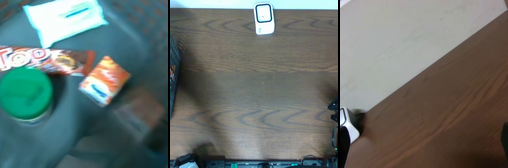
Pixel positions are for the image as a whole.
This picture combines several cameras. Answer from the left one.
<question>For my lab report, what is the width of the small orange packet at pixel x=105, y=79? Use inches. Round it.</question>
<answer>about 3 in</answer>
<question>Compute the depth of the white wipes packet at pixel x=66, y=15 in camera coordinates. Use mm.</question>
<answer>about 384 mm</answer>
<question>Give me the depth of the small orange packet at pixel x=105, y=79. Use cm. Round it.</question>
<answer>about 35 cm</answer>
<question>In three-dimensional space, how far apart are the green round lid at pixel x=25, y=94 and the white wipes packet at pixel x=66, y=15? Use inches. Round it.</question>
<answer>about 7 in</answer>
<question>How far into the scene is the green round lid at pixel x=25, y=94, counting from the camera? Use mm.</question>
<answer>about 267 mm</answer>
